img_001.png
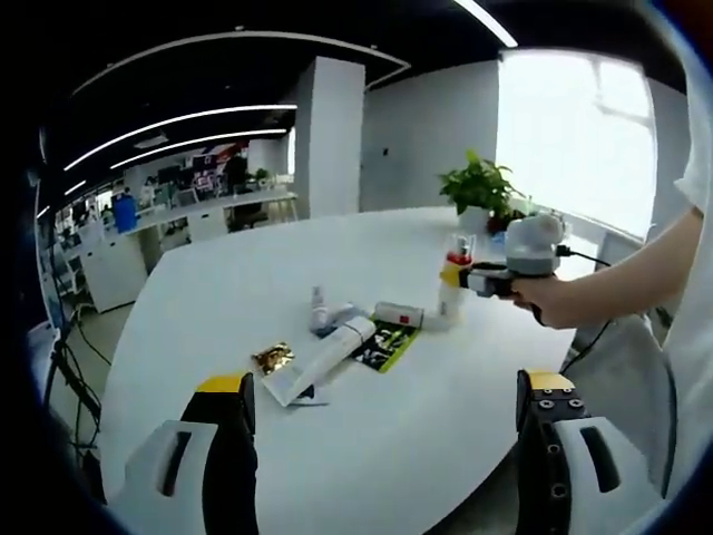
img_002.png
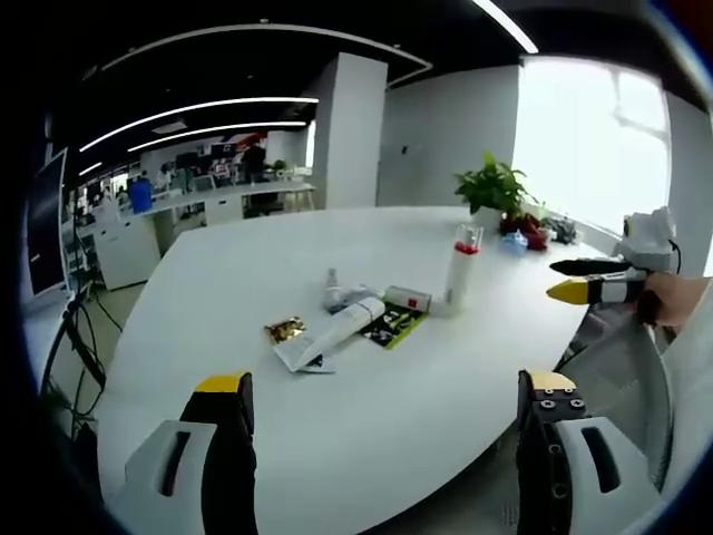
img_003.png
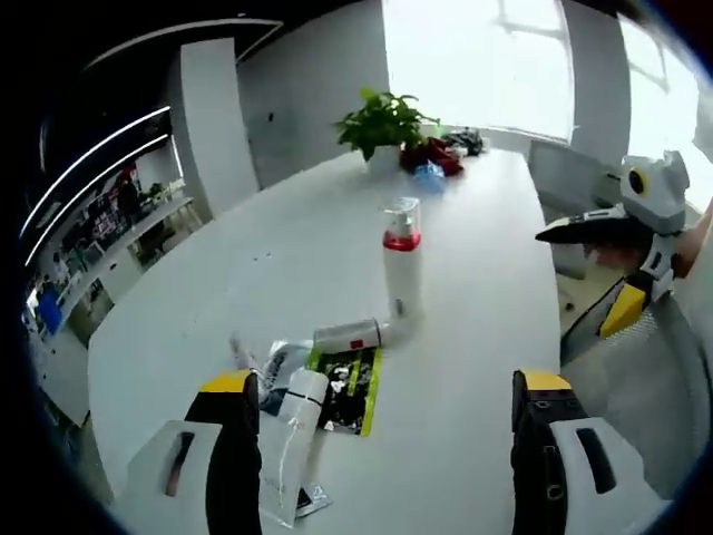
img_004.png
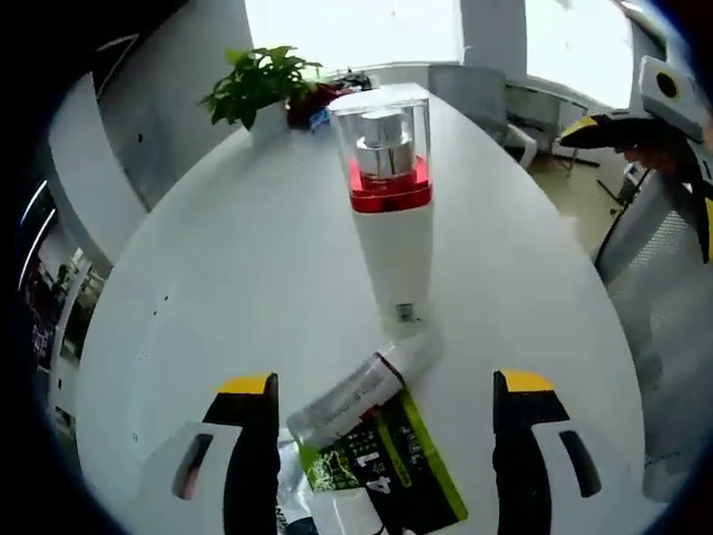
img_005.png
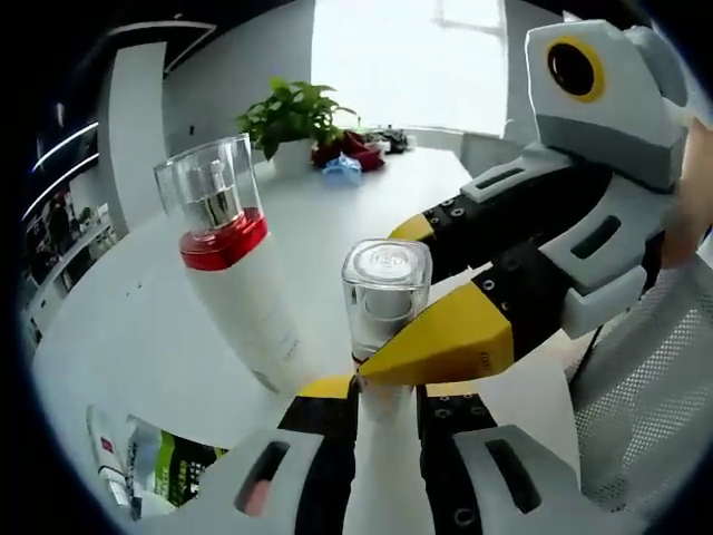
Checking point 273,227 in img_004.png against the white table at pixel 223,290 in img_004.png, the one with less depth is the white table at pixel 223,290 in img_004.png.
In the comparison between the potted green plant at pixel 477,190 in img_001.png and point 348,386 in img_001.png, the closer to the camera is point 348,386 in img_001.png.
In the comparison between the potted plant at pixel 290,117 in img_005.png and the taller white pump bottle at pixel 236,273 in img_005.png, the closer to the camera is the taller white pump bottle.
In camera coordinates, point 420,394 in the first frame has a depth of 0.3 m.
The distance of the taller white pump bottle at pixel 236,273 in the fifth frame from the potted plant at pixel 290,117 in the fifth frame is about 0.7 m.
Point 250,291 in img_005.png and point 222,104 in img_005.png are 2.9 m apart.
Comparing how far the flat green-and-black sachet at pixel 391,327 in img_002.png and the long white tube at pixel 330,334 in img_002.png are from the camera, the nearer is the long white tube.
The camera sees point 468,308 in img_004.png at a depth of 0.2 m.
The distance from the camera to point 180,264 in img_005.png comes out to 0.3 m.
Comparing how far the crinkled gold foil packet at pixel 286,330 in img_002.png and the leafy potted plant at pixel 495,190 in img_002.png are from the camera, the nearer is the crinkled gold foil packet.
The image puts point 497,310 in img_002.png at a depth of 0.5 m.
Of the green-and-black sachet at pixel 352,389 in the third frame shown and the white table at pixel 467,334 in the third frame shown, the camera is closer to the green-and-black sachet.
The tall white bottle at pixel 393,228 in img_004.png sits 0.1 m from the camera.
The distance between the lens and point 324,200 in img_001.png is 2.8 m.
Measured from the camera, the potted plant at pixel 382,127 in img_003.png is 0.7 m away.
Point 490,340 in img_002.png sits 0.4 m from the camera.
